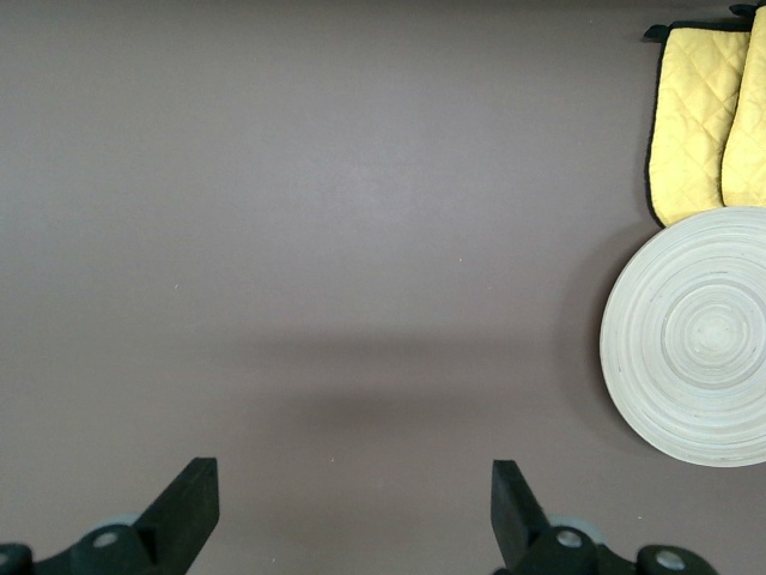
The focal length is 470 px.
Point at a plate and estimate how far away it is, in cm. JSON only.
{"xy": [685, 316], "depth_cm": 53.4}
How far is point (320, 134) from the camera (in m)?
0.526
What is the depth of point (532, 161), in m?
0.528
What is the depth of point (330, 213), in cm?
53.5
